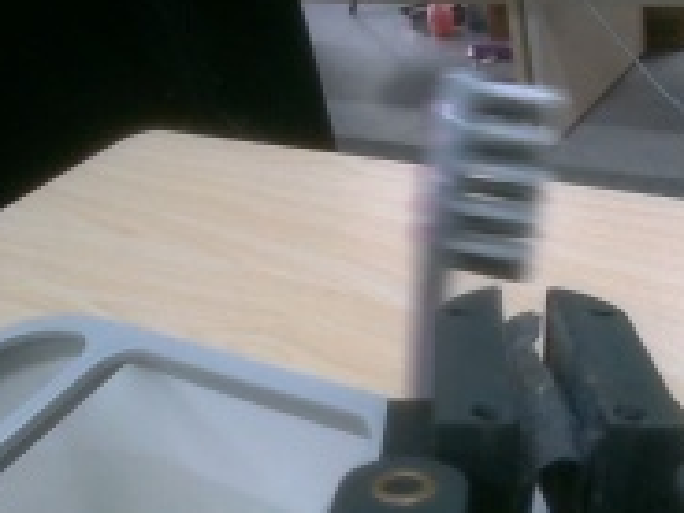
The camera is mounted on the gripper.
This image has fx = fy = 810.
1. Give the depth of the spot at (566, 355) relative to the camera. Roughly is fine. Spell it out.
nine centimetres
2. What's the spatial distance between the spot at (68, 388) and the bristles located at (492, 180)? Roughly is fine. Spell it out.
eleven centimetres
3. Which is the more distant of the spot at (514, 9) and the bristles located at (492, 180)?
the spot at (514, 9)
4. Tell me the distance between the spot at (232, 410) and the spot at (566, 355). Roughly is fine. Spell it out.
ten centimetres
5. Say whether the spot at (139, 273) is located less than 20 centimetres from the camera that shot this. Yes or no?
no
